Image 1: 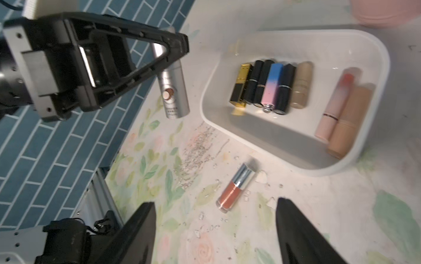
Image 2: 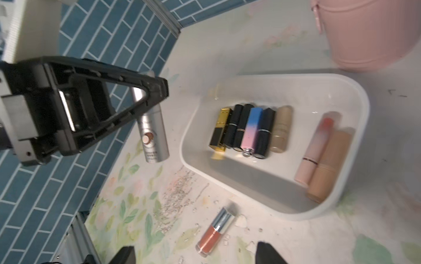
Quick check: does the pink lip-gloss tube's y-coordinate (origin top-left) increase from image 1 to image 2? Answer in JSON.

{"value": "yes"}

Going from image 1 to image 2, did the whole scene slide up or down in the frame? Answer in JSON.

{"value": "down"}

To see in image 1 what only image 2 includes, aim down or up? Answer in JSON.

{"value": "up"}

